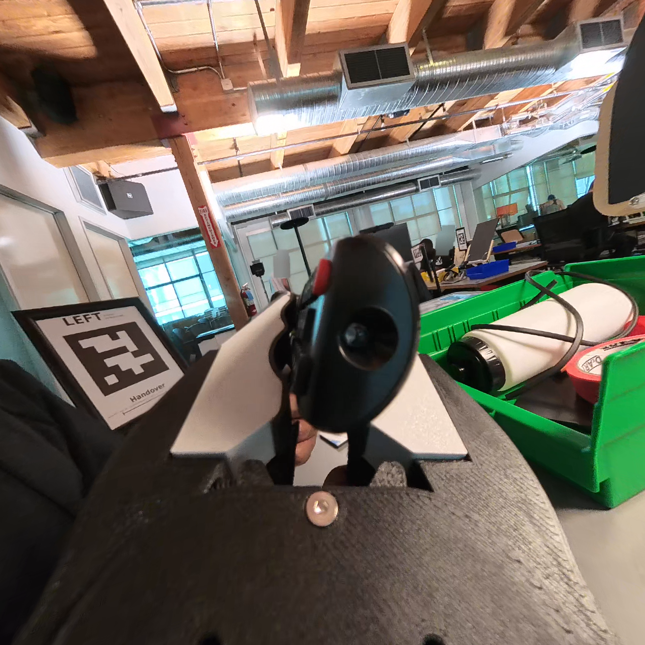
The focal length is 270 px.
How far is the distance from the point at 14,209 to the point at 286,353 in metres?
3.422

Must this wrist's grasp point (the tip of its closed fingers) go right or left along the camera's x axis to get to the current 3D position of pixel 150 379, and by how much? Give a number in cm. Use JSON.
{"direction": "left", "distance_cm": 39.3}

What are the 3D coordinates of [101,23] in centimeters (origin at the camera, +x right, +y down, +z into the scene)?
(-171.6, -232.0, 209.9)

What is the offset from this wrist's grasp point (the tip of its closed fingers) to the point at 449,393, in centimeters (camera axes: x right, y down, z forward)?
(4.0, 3.6, -7.2)

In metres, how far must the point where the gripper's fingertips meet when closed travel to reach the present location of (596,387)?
0.253

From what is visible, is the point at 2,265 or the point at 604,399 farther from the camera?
the point at 2,265

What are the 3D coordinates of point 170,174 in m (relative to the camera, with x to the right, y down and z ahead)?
(-2.194, -2.136, 3.897)

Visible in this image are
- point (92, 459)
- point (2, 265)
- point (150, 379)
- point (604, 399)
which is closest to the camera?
point (604, 399)

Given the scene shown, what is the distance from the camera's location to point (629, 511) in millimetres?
159

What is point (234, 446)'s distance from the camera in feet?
0.212

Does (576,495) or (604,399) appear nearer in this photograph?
(604,399)

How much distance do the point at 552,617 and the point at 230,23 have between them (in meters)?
3.682

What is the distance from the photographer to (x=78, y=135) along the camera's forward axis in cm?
261.2

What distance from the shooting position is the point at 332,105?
255.1cm

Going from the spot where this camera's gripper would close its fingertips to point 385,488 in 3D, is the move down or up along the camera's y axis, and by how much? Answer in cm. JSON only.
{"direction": "down", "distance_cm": 4.8}

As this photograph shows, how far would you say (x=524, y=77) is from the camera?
304.4 centimetres

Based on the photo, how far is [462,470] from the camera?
6.2cm

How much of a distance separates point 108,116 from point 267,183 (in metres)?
2.192

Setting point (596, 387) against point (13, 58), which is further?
point (13, 58)

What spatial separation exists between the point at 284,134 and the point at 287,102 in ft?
4.785

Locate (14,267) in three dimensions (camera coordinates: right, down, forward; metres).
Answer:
(-2.341, -0.415, 2.055)

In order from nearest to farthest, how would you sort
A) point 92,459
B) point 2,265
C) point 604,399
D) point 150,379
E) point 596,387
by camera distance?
point 604,399
point 596,387
point 92,459
point 150,379
point 2,265

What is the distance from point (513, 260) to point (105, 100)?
5.476 meters

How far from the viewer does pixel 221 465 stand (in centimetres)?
6.2

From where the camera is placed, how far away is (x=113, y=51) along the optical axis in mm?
2335

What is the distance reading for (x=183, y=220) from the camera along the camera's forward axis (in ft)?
13.245

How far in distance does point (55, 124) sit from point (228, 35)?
183.6 centimetres
